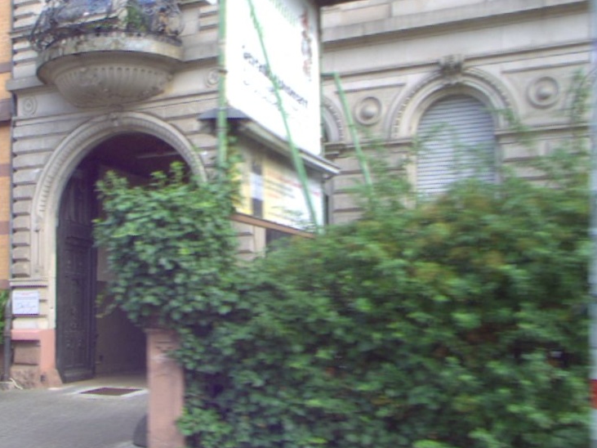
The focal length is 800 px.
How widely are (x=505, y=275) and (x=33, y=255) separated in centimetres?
985

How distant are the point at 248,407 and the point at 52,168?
8.78 meters

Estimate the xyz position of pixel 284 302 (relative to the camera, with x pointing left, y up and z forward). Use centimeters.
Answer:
(10, -51, 554)

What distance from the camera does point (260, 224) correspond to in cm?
658

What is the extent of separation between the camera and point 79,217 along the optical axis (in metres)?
14.1

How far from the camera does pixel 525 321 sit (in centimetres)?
487

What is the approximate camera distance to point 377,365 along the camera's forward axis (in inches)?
207

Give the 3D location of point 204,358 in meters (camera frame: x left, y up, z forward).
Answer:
(0.65, -0.89, 5.50)

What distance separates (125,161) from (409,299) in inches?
454

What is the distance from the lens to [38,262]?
1297 cm

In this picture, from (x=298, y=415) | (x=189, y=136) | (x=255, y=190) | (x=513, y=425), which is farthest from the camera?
(x=189, y=136)

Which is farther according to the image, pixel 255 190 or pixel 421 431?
pixel 255 190

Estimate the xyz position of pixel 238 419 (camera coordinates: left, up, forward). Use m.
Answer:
(0.40, -1.28, 5.41)

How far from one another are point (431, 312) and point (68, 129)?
9.31 m

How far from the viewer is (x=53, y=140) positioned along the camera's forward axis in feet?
42.7

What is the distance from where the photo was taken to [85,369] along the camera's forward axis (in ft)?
46.5

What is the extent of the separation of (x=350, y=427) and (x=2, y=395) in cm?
804

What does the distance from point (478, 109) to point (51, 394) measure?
7.24 meters

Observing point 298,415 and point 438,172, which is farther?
point 438,172

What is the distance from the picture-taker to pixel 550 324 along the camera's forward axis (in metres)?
4.82

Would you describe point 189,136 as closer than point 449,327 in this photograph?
No

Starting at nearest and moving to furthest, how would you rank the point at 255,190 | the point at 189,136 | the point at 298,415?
the point at 298,415, the point at 255,190, the point at 189,136

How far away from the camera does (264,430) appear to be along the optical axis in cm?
533
